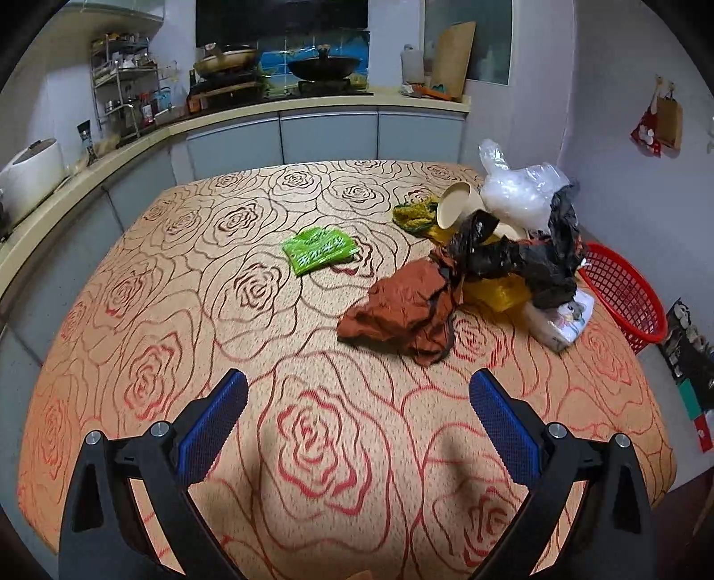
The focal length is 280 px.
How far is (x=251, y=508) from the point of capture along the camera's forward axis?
4.37 inches

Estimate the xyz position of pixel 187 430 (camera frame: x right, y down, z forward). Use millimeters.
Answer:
(-52, 41, 65)

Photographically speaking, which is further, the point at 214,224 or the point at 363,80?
the point at 363,80

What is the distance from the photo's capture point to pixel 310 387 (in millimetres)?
171

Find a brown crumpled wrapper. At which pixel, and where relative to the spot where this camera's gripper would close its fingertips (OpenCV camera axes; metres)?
(404, 308), offset (0.030, -0.027, 0.037)

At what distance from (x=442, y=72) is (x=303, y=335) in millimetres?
1293

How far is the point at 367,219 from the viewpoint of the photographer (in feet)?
1.054

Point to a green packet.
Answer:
(319, 250)

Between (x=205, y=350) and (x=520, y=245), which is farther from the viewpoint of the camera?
(x=205, y=350)

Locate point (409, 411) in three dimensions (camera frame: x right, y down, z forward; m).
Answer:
(0.033, 0.072, 0.159)

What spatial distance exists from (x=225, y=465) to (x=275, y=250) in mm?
212

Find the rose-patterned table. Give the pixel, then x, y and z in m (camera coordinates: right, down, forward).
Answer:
(267, 446), at (-0.053, 0.089, 0.140)

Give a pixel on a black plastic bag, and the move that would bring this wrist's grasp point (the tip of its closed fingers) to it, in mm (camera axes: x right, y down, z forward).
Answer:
[522, 259], offset (113, -60, 32)

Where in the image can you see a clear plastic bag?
(517,192)

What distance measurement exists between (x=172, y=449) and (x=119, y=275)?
0.324 meters

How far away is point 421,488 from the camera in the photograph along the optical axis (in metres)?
0.124

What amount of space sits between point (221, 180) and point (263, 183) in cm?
10.3

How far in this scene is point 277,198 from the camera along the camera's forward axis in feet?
1.209

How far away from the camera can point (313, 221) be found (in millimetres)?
319

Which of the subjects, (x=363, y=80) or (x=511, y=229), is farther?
(x=363, y=80)

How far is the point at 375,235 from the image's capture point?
0.296 metres

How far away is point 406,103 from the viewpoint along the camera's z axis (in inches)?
33.37

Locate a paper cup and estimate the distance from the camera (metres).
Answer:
(457,205), 0.250 metres
